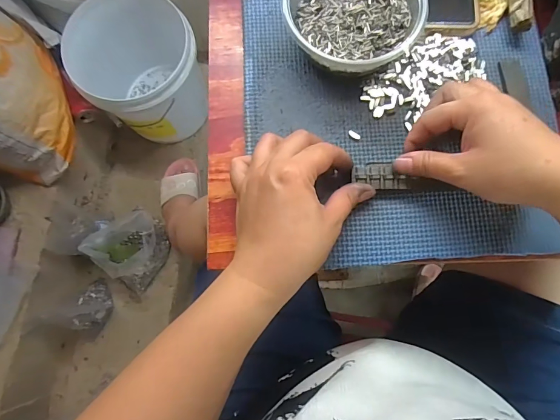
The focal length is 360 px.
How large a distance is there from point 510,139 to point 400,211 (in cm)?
9.8

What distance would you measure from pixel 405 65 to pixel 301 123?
0.11m

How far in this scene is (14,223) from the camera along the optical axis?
2.743ft

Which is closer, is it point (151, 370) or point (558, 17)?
point (151, 370)

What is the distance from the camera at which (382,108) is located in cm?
32.2

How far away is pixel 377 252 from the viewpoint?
0.973 feet

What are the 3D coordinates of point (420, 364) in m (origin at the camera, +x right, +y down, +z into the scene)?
(0.140, 0.153, 0.352)

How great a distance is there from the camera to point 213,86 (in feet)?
1.13

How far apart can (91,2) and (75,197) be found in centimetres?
46.5

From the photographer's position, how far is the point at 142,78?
1060 mm

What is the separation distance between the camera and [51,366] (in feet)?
2.94

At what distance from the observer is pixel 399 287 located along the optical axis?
3.408 feet

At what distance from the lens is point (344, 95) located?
327 mm

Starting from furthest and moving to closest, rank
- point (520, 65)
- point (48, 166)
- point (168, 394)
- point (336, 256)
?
point (48, 166) → point (520, 65) → point (336, 256) → point (168, 394)

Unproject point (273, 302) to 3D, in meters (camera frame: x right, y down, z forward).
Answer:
(-0.004, 0.063, 0.245)

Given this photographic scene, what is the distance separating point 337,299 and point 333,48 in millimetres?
839

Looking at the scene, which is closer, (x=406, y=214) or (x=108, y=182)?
(x=406, y=214)

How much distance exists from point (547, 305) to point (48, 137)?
2.955 feet

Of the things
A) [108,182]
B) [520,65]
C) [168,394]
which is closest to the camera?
[168,394]

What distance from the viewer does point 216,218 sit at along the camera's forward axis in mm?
315

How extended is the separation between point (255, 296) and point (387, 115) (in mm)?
198

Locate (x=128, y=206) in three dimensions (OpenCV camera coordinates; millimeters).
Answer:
(-424, -7, 1036)

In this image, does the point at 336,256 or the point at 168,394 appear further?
the point at 336,256
